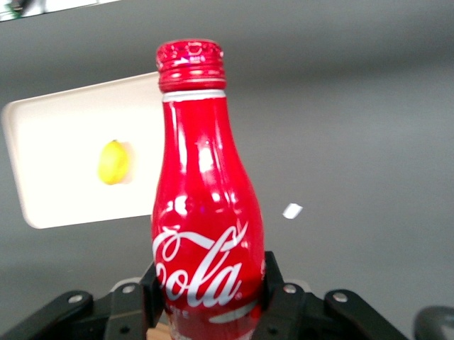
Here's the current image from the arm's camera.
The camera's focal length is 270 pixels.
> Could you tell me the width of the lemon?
~2.1 in.
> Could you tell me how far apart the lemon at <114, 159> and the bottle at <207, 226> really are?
~17.3 in.
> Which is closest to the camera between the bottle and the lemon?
The bottle.
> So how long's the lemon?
~3.1 in.
